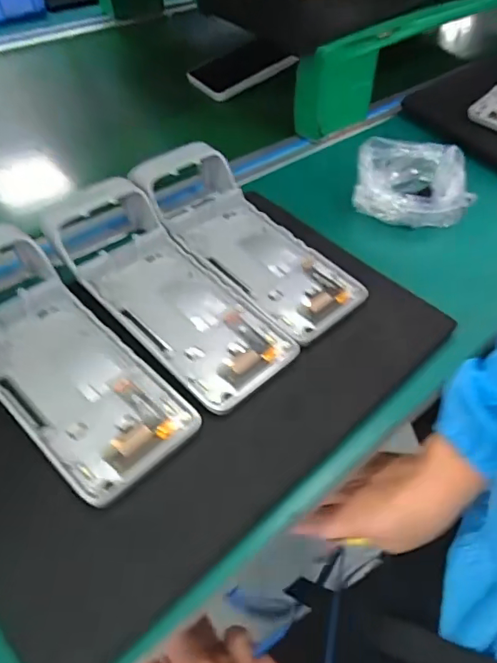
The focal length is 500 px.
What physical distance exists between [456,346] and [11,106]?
751 mm

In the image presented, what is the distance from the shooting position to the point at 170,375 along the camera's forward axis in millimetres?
357

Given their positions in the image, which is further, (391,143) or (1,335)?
(391,143)

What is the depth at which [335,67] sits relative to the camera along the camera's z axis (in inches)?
21.08

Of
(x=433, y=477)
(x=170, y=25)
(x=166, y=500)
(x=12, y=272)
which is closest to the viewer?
(x=166, y=500)

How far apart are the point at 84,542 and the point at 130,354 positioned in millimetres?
125

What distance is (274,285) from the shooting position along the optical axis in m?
0.41

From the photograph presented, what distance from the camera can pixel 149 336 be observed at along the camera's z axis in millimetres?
380

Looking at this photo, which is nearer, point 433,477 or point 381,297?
point 433,477

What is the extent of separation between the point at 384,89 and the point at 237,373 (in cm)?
68.8

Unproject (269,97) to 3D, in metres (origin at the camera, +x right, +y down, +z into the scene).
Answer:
(0.033, -0.330, 0.709)

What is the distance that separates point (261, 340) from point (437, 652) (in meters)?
0.25

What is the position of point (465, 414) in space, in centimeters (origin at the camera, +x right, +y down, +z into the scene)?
(16.0, 6.1, 34.9)

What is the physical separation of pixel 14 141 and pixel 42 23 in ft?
0.61

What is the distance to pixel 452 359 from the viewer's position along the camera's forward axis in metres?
0.37

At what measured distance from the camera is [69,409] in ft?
1.12

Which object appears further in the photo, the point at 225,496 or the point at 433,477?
the point at 433,477

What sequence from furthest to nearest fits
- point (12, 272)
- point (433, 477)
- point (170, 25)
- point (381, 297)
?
point (170, 25), point (12, 272), point (381, 297), point (433, 477)

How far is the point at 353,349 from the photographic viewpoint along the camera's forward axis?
1.232 ft

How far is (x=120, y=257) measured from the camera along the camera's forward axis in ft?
1.40

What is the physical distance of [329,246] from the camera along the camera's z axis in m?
0.44

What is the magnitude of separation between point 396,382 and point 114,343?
20.8 cm

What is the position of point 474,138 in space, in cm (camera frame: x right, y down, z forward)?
(27.1, -23.1, 56.6)
